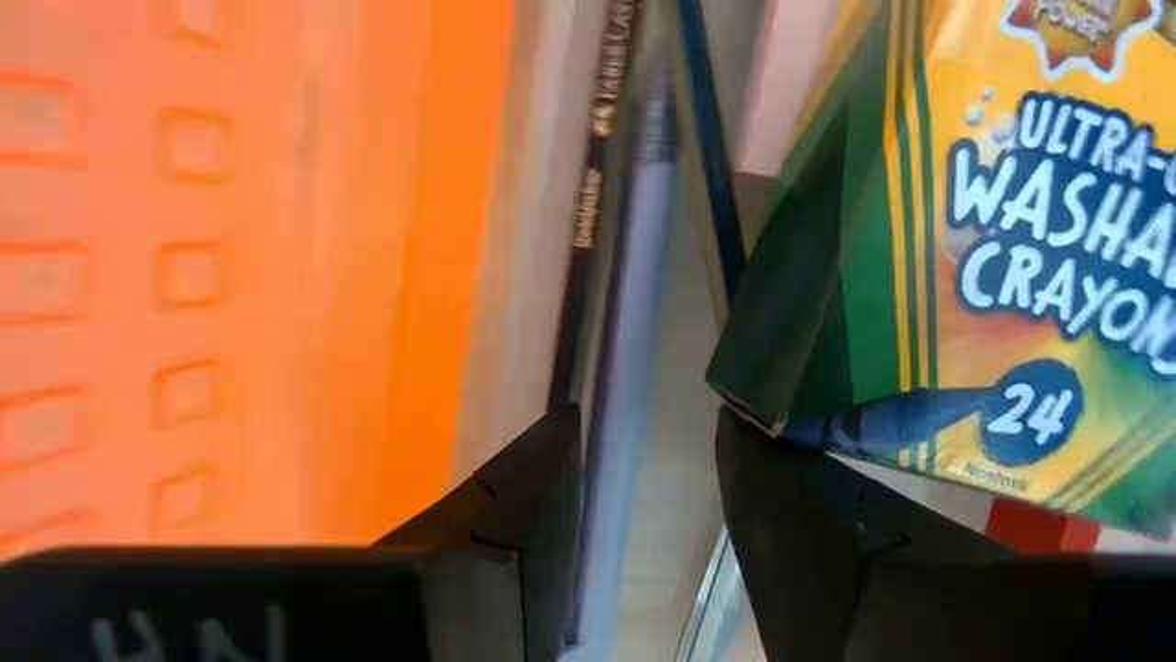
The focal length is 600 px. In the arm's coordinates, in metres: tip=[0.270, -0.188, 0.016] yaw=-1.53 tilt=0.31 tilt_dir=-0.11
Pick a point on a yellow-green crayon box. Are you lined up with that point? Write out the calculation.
Yellow-green crayon box: pixel (972, 239)
Where the gripper would land: (639, 425)
Gap right in the picture: about 0.037 m
Gap up in the picture: about 0.033 m
Picture right, in the arm's axes = (cos(yaw), sin(yaw)) = (cos(-1.53), sin(-1.53)) = (0.041, -0.999)
Picture up, in the arm's axes = (-sin(yaw), cos(yaw)) = (0.999, 0.041)
Move = gap right * picture right + gap up * picture up = 0.037 * (0.041, -0.999) + 0.033 * (0.999, 0.041) = (0.034, -0.036) m
New position = tip + move = (0.270, -0.188) + (0.034, -0.036) = (0.304, -0.224) m
Length of the move = sqrt(0.034^2 + (-0.036)^2) = 0.050 m
Lined up (within 0.02 m)? 0.050 >= 0.02, so no
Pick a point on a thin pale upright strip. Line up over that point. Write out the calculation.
Thin pale upright strip: pixel (633, 368)
Where the gripper would land: (639, 425)
Gap right in the picture: about -0.002 m
Gap up in the picture: about 0.012 m
Picture right, in the arm's axes = (cos(yaw), sin(yaw)) = (cos(-1.53), sin(-1.53)) = (0.041, -0.999)
Picture up, in the arm's axes = (-sin(yaw), cos(yaw)) = (0.999, 0.041)
Move = gap right * picture right + gap up * picture up = -0.002 * (0.041, -0.999) + 0.012 * (0.999, 0.041) = (0.012, 0.002) m
New position = tip + move = (0.270, -0.188) + (0.012, 0.002) = (0.282, -0.186) m
Length of the move = sqrt(0.012^2 + 0.002^2) = 0.012 m
Lined up already (within 0.02 m)? 0.012 < 0.02, so yes
